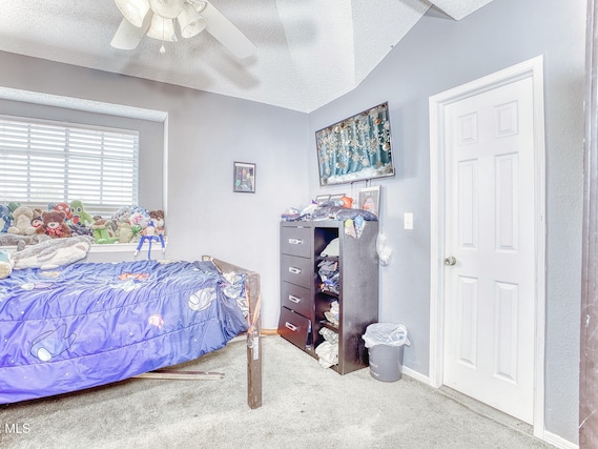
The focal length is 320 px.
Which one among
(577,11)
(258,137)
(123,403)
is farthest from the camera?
(258,137)

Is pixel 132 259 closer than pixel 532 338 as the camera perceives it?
No

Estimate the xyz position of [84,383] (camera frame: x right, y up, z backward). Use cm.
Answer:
(-118, -88, -175)

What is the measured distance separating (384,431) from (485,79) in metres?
2.19

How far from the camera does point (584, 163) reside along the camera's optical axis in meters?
0.53

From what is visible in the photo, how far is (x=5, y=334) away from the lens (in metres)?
1.61

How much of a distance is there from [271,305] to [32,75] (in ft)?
9.57

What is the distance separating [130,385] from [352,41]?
3177mm

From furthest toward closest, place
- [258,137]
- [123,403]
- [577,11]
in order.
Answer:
[258,137] → [123,403] → [577,11]

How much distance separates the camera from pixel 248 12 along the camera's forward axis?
8.58ft

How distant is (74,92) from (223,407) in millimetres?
2716

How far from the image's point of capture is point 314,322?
283 cm

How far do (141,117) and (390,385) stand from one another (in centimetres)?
324

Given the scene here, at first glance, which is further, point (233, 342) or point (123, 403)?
point (233, 342)

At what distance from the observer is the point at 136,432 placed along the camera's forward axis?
70.2 inches

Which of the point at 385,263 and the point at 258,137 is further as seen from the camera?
the point at 258,137

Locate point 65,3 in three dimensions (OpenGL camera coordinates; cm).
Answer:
(-165, 156, -225)

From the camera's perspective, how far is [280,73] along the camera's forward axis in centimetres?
323

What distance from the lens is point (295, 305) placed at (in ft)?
10.3

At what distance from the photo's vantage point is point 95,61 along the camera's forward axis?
104 inches

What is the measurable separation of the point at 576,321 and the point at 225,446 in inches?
75.0

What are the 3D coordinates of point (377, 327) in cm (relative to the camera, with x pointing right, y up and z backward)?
(63, -83, -260)

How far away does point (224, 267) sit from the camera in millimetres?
2595
